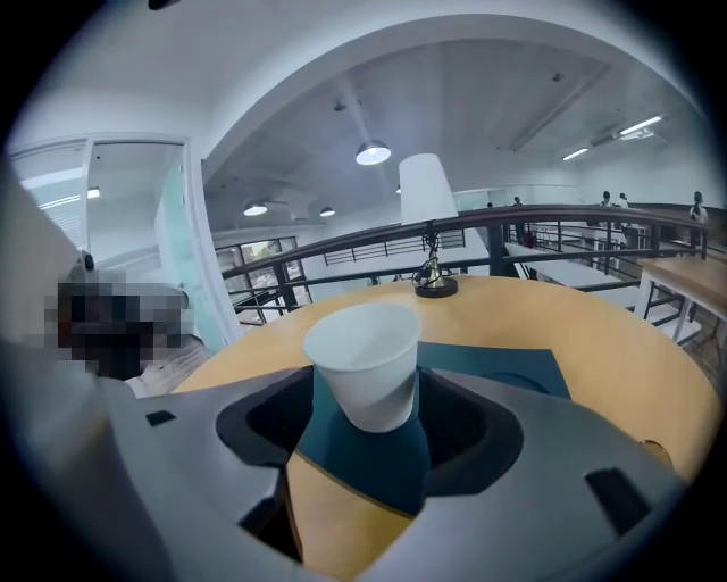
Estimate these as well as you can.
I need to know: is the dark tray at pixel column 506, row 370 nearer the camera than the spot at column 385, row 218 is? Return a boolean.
true
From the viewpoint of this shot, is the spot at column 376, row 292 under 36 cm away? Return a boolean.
false
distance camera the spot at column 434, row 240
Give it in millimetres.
approx. 447 mm
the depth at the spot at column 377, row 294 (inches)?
approx. 22.4 in
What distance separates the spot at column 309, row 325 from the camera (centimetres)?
approx. 44.0 cm
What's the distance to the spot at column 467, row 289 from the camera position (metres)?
approx. 0.451 m
